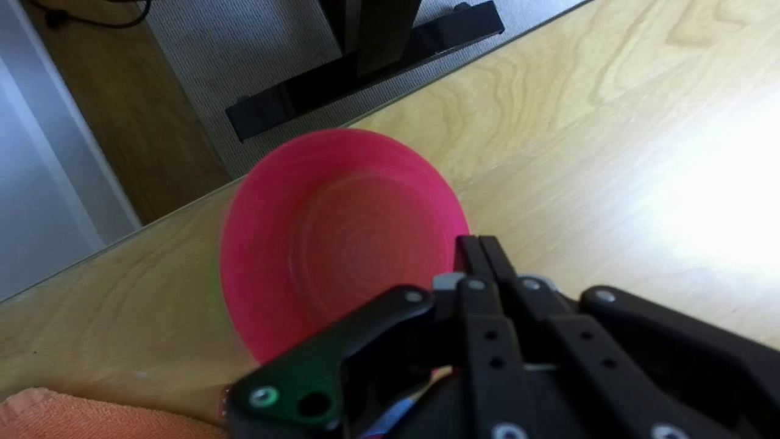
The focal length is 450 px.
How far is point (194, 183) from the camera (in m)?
1.015
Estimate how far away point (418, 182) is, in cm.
19.4
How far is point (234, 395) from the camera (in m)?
0.085
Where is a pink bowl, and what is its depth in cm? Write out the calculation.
Location: (347, 225)
Opposite edges: (220, 277), (441, 176)
Size in the image = √((441 - 220)² + (277 - 176)²) = 243 px
Actual size ≈ 9.8 cm
Depth = focal length · actual size / size in the image = 450 · 9.8 / 243 = 18.1 cm
